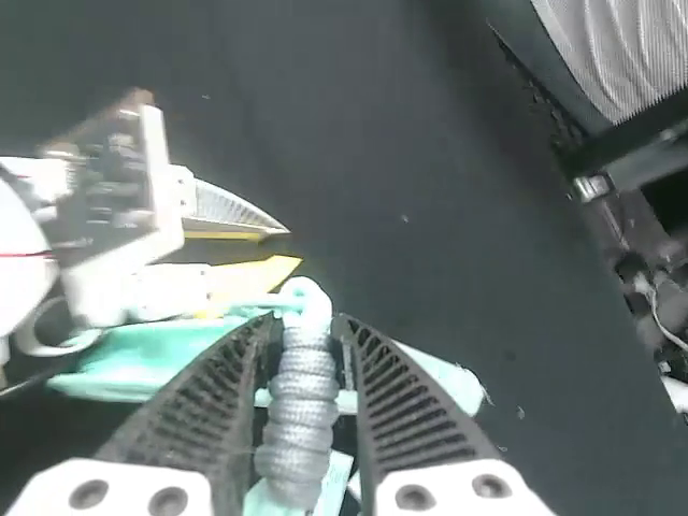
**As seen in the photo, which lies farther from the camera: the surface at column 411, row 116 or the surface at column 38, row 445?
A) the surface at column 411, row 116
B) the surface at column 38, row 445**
A) the surface at column 411, row 116

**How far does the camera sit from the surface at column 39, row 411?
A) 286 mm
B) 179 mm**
A) 286 mm

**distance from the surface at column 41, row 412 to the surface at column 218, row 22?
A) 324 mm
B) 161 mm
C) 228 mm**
A) 324 mm

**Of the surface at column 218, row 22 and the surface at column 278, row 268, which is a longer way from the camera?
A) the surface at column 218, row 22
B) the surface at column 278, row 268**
A) the surface at column 218, row 22

